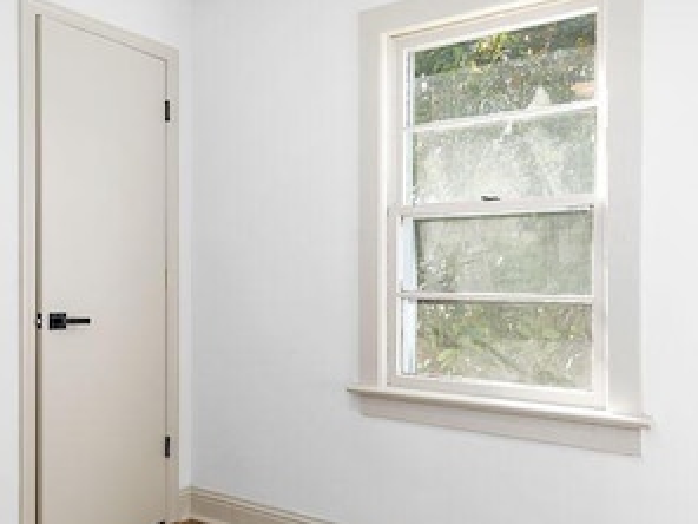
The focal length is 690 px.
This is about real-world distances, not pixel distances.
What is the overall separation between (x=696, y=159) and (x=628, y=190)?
0.69 feet

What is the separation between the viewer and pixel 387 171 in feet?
9.33

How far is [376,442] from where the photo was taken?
280 cm

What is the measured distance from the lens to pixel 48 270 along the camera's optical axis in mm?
2753

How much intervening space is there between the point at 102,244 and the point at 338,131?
112 cm

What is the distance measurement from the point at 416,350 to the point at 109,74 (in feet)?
5.82

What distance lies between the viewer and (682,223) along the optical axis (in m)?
2.20

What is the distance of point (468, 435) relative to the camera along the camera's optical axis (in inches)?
102

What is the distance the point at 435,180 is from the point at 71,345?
5.36 feet

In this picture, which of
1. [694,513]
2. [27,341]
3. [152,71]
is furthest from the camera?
[152,71]

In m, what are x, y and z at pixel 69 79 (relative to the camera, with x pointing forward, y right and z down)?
(2.85, -1.15, -0.75)

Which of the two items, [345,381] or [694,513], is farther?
[345,381]

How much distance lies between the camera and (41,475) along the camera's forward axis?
8.83 ft

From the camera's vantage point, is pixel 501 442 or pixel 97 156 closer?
pixel 501 442

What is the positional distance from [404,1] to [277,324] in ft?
4.75

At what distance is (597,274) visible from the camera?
7.80ft

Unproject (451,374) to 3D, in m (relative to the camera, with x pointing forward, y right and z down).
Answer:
(2.72, 0.40, 0.44)

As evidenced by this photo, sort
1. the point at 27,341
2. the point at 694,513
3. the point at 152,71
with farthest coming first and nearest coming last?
1. the point at 152,71
2. the point at 27,341
3. the point at 694,513

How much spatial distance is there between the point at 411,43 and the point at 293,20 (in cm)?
60

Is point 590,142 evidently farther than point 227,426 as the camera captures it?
No

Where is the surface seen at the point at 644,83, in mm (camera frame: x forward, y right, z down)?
(2270, 941, -564)

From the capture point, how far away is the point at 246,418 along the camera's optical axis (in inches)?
126

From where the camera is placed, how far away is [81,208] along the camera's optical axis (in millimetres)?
2891
